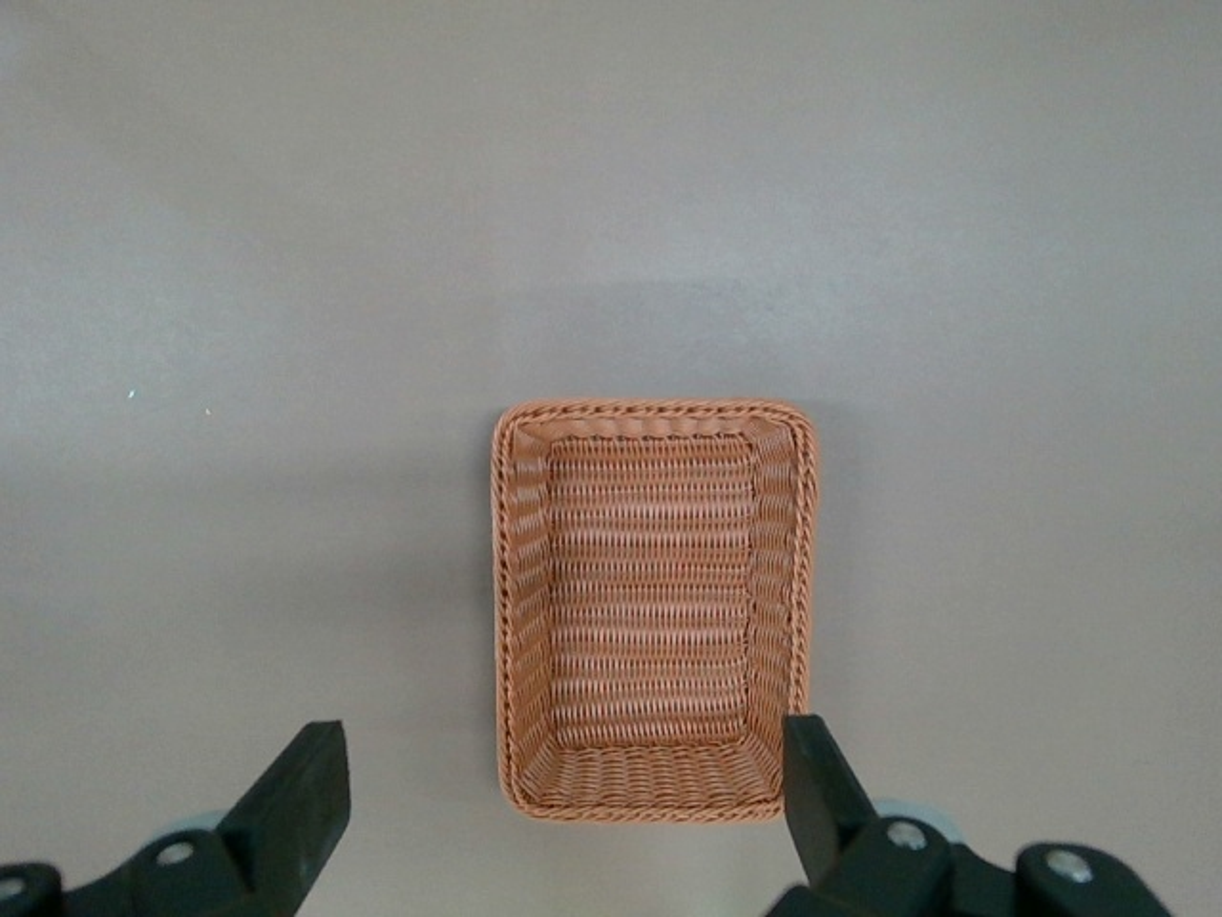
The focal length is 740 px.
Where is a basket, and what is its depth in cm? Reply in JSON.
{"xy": [655, 520], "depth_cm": 60.4}
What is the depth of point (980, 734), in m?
0.624
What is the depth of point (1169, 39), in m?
0.551
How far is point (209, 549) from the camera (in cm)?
61.2
